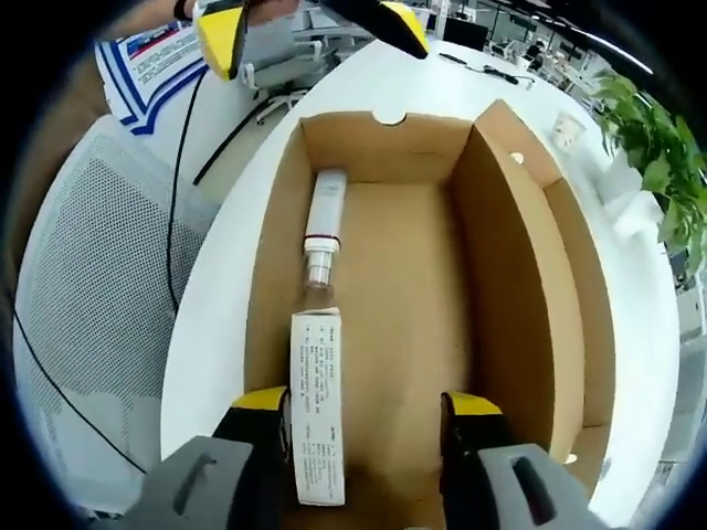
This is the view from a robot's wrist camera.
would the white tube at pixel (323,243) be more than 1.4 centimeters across yes
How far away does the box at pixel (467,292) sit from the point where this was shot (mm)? 192 millimeters or so.
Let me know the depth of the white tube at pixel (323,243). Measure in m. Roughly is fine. Around 0.18 meters.
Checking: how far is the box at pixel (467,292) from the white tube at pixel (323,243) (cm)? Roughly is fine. Somewhere around 13 centimeters.
